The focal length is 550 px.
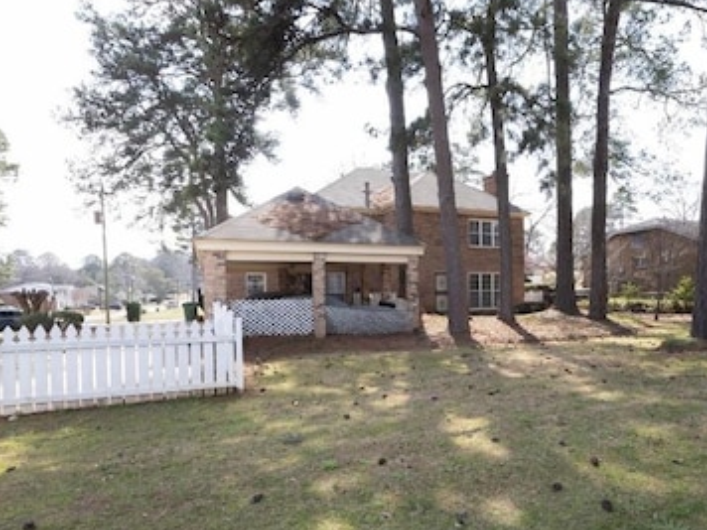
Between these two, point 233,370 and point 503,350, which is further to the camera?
point 503,350

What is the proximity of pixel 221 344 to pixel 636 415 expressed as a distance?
5.50 meters

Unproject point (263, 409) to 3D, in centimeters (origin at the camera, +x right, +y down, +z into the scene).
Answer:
(-107, 181, 702)

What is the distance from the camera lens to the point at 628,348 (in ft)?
36.6

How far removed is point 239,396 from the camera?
7916 millimetres

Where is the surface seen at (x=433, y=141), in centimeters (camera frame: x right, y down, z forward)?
(232, -339, 1545)

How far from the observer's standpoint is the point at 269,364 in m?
11.1

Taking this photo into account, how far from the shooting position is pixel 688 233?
30.7 meters

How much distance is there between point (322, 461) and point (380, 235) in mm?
11362

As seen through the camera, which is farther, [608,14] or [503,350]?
[608,14]

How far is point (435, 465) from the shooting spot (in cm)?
446

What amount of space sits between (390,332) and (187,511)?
11.5 meters

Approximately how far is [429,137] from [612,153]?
688 centimetres

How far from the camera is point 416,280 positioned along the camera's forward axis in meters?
15.8

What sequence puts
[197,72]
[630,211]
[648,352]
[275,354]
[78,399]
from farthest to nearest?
[197,72] → [630,211] → [275,354] → [648,352] → [78,399]

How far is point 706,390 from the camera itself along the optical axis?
6670mm

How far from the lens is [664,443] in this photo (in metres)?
4.61

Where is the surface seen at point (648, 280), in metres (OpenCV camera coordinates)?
(15.10, 0.80, 26.22)

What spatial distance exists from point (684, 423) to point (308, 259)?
11086 millimetres

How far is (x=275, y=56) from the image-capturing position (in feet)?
50.8

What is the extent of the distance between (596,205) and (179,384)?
15.0 metres

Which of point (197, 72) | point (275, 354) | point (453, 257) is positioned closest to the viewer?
point (275, 354)
